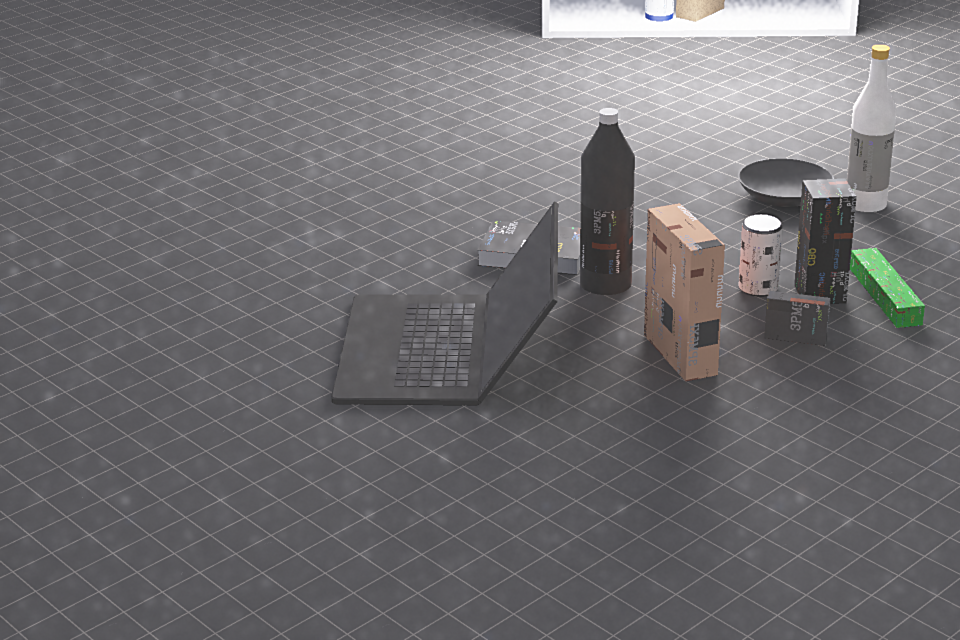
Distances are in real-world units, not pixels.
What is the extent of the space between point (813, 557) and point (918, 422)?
0.383 m

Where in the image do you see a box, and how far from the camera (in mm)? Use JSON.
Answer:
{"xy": [683, 291], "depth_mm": 2595}

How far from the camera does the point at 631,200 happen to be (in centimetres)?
284.0

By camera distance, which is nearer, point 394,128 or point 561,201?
point 561,201

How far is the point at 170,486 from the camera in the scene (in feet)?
7.969

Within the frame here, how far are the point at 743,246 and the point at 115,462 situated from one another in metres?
1.078

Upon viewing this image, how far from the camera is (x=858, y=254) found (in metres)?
2.931

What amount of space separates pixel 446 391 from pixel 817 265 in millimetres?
663

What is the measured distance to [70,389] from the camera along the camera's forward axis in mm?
2665

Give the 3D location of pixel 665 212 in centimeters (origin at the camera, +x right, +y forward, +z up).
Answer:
(28.4, 265.6, 16.5)

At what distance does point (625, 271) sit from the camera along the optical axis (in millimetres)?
2892

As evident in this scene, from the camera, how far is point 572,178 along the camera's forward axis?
331.5cm

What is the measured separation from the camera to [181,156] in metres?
3.444

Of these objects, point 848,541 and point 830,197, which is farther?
point 830,197

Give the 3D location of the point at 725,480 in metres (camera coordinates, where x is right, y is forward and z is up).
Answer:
(0.342, 2.415, -0.224)

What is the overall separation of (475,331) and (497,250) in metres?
0.253

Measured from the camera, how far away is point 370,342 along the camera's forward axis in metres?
2.751

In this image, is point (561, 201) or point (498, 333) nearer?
point (498, 333)
